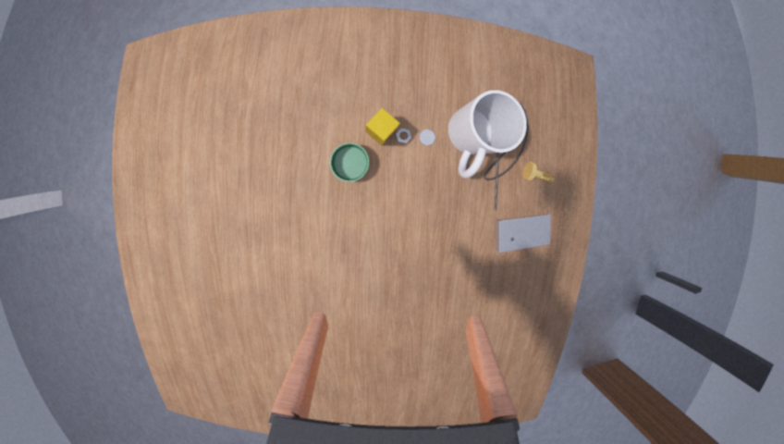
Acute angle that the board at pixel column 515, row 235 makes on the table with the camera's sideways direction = 5°
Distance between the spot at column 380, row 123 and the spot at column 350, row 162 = 8.7cm
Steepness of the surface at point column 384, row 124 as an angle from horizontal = 0°
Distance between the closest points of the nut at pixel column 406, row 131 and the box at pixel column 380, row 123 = 0.4cm
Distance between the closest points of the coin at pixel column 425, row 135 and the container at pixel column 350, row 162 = 7.9cm
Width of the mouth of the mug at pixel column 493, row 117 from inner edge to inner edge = 6.9cm
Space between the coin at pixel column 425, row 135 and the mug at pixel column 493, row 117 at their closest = 2.1cm
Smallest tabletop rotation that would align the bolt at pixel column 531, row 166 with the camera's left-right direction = 13°
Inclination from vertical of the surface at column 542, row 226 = 90°
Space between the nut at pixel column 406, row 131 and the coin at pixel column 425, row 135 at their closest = 1.3cm
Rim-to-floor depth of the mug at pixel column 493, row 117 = 9.7cm
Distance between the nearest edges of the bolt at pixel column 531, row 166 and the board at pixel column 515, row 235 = 5.3cm
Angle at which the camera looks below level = 79°
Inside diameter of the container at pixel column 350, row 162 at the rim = 4.8cm
